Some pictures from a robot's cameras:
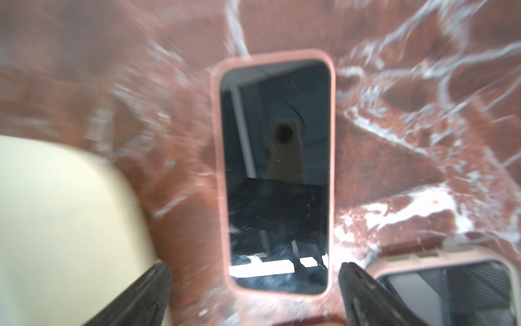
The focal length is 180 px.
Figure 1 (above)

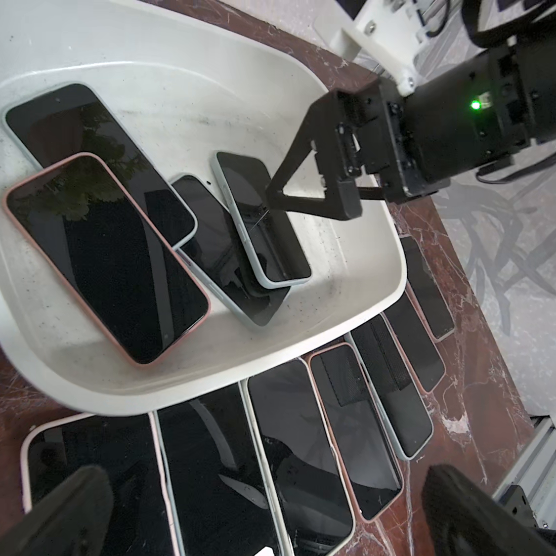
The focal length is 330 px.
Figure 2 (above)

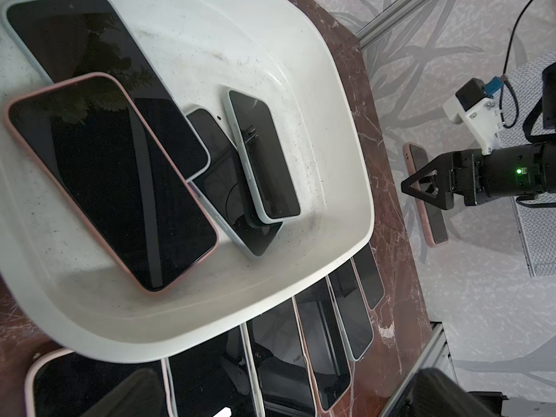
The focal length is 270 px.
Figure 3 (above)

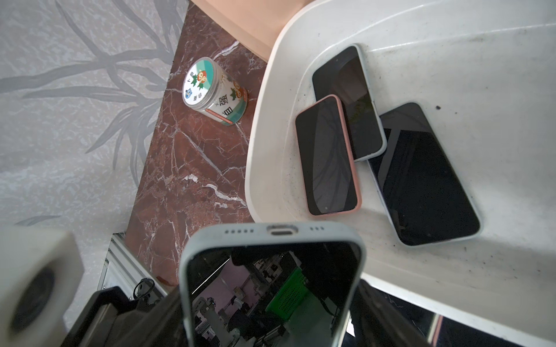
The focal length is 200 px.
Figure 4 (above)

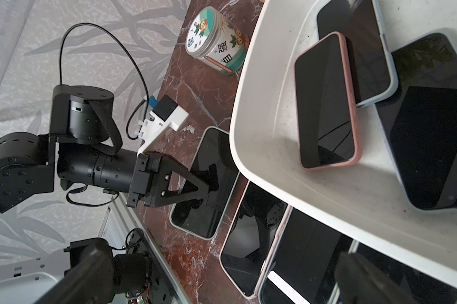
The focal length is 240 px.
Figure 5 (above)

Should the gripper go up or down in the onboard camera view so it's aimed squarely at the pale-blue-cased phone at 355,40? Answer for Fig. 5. Up.
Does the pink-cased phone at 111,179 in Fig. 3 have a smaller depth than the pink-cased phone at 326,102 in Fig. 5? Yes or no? Yes.
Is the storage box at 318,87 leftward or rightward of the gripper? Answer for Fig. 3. Right.
